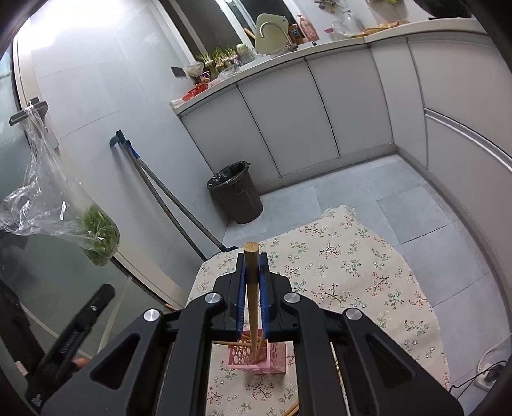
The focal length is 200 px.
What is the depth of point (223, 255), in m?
0.638
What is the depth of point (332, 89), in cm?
87.8
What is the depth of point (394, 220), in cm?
71.6
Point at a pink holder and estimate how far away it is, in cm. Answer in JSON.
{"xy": [239, 354], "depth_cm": 28.9}
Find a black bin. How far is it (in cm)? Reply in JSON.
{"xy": [232, 187], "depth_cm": 105.2}
